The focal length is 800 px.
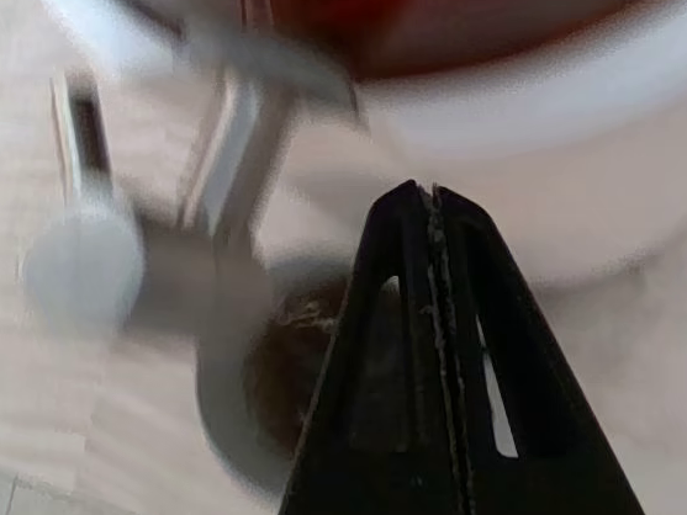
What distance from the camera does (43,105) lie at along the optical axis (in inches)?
18.09

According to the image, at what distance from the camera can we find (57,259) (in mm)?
128

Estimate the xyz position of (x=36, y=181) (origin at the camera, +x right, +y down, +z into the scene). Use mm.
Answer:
(-175, -43, 454)

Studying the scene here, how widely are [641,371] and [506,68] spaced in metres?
0.233

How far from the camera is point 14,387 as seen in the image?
441 mm

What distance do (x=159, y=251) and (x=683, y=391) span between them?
0.885ft

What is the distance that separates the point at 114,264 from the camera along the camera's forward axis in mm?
127

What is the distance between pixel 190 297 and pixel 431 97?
0.058 meters

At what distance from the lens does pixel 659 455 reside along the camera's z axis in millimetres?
332

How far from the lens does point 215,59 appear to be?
0.506 ft

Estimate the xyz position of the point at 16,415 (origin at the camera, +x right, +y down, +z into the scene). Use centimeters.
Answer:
(-18.0, 8.7, 43.8)

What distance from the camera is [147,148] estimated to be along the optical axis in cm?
43.3

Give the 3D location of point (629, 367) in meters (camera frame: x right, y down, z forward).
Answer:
(0.122, 0.047, 0.340)

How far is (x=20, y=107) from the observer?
46.5cm

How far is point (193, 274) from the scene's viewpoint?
5.68 inches
